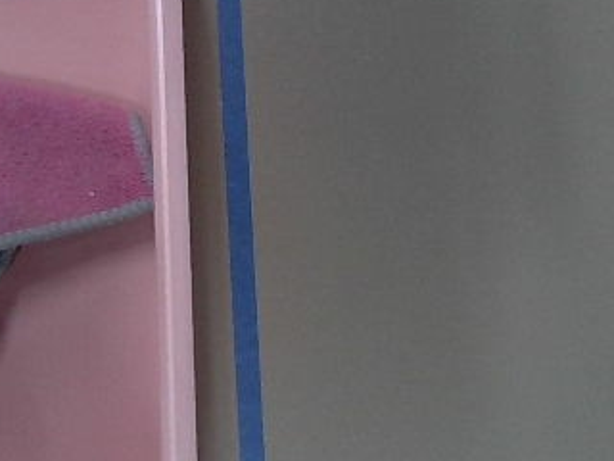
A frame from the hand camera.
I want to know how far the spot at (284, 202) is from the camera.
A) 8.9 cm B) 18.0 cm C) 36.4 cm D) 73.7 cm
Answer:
C
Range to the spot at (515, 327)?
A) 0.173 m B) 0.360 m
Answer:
B
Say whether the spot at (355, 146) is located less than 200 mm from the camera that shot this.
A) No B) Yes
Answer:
A
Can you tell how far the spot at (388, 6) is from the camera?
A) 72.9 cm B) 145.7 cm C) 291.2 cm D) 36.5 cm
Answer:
D
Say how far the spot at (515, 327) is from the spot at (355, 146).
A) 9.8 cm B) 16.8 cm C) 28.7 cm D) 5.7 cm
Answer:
A
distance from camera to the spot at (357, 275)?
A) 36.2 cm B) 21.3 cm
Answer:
A
